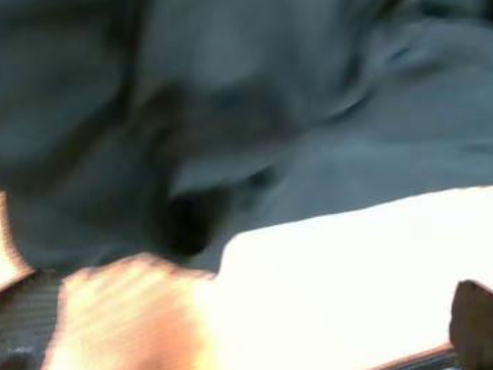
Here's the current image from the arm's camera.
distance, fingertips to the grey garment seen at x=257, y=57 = 0.153 metres
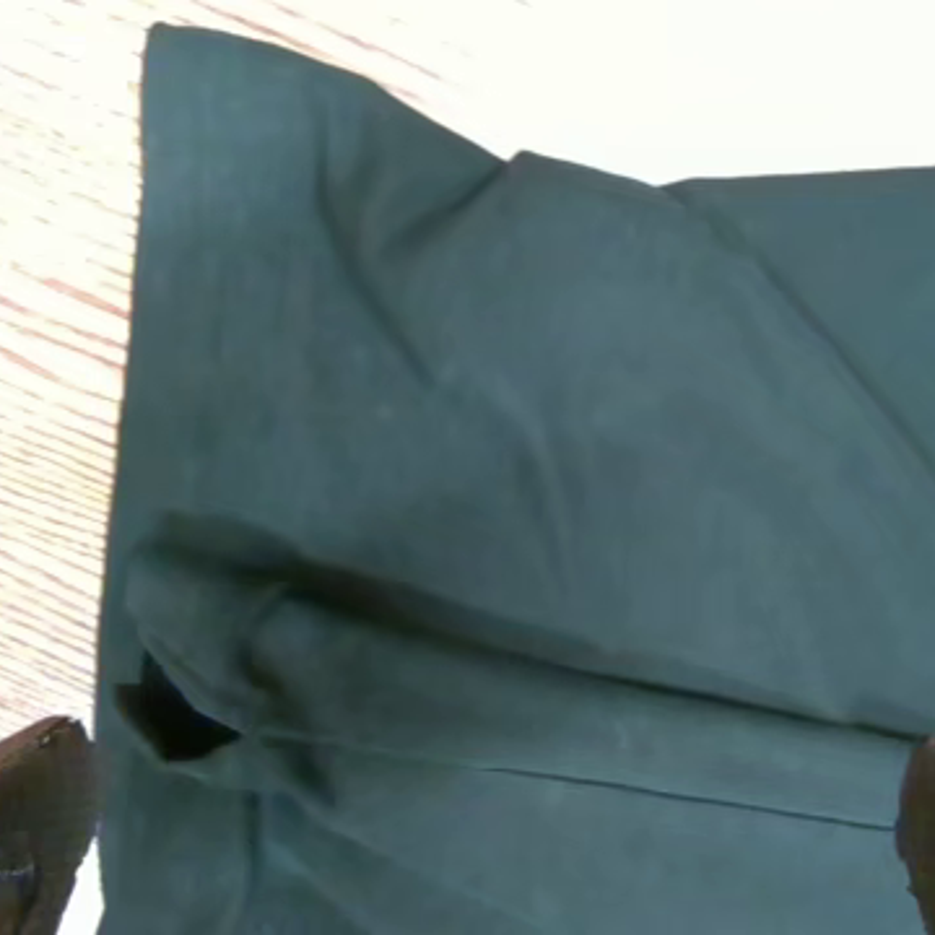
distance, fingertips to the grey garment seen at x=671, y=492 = 0.163 metres
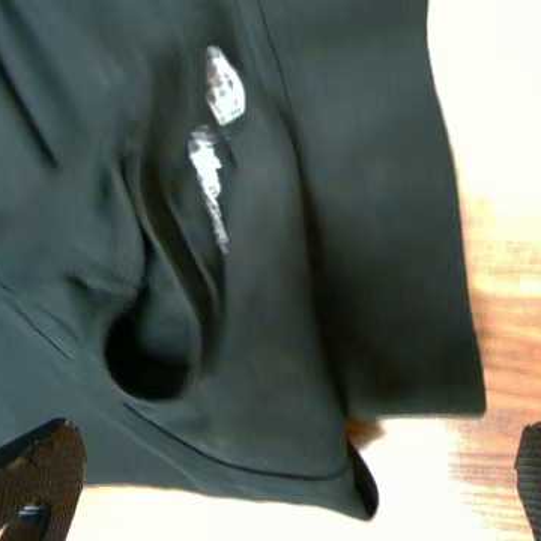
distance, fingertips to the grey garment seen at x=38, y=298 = 0.186 metres
